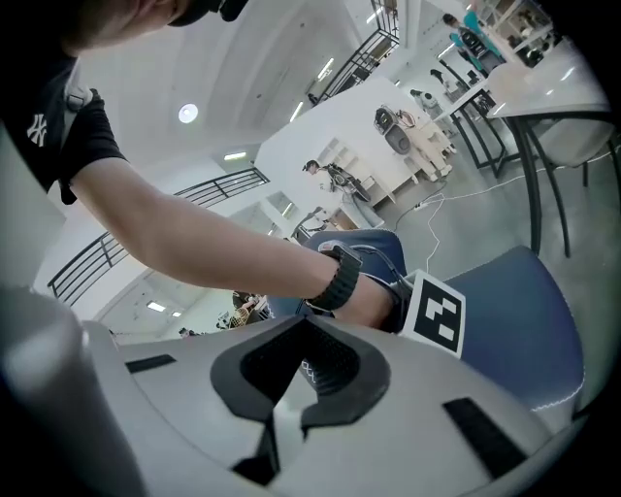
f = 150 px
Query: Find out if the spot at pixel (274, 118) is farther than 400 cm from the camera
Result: yes
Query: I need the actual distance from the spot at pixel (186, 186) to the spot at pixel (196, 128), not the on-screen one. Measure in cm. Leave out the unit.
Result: 275.3
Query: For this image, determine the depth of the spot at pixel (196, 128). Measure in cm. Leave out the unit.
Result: 363.4
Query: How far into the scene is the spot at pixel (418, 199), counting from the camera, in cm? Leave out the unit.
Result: 190.8
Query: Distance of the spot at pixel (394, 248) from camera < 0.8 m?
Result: yes
